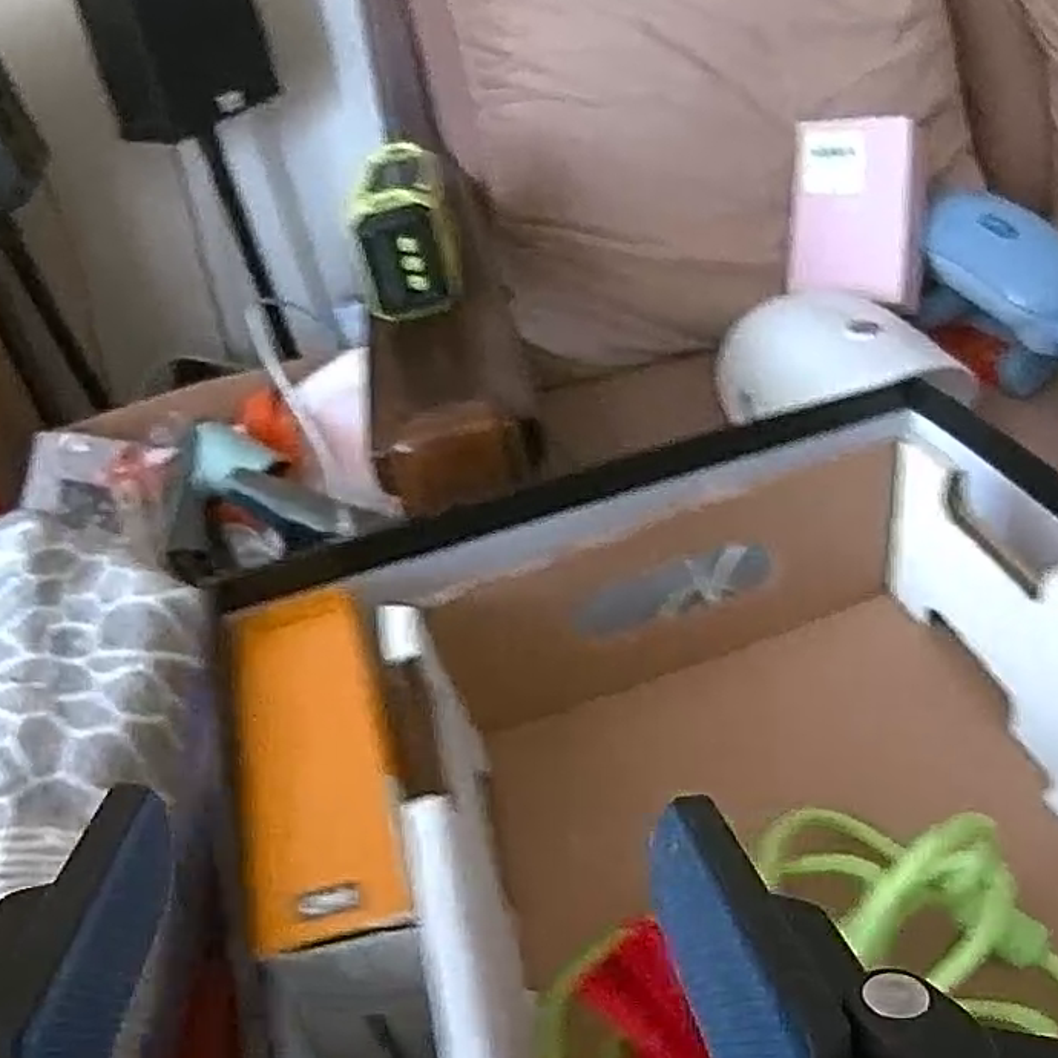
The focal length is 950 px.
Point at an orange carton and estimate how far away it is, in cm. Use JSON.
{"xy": [313, 765], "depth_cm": 24.6}
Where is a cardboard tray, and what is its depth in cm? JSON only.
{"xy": [742, 704], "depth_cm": 29.2}
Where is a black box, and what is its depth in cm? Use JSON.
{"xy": [972, 428], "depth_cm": 30.9}
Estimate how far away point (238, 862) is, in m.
0.22
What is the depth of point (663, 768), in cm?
28.3
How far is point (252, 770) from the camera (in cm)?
25.0
